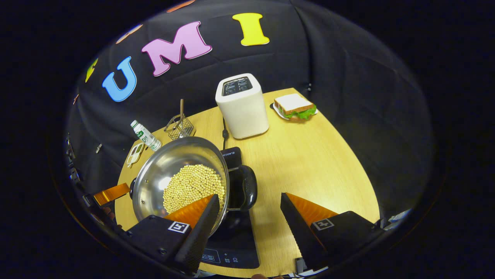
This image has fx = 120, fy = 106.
Question: Where in the image can you see the wooden table?
Answer: (309, 162)

Question: Is there a toaster in this image? Write 1 for yes and 0 for no.
Answer: 1

